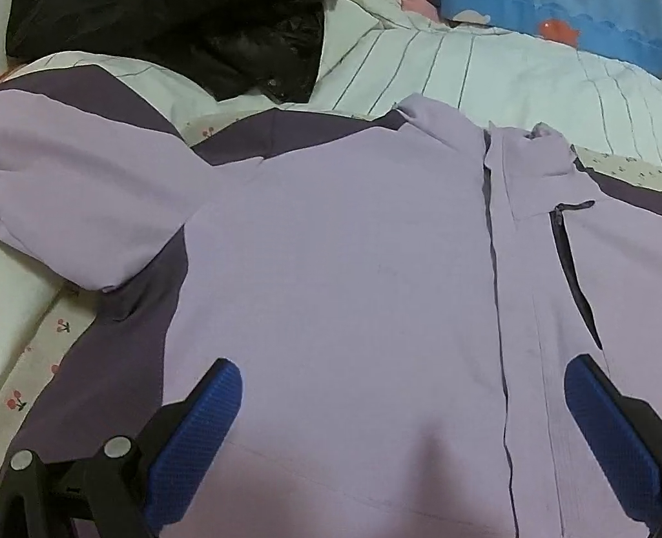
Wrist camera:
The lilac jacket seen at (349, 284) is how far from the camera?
Estimated at 9.1 inches.
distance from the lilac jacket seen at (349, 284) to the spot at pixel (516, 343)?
My estimate is 4.0 inches.
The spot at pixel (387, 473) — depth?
6.3 inches from the camera.
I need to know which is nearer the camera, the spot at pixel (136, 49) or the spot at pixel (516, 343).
The spot at pixel (516, 343), it seems.
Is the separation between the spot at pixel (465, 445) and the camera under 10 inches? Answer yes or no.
Yes.
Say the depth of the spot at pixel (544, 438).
The camera is 6.4 inches from the spot at pixel (544, 438).
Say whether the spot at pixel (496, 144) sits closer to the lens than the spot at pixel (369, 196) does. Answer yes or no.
No.
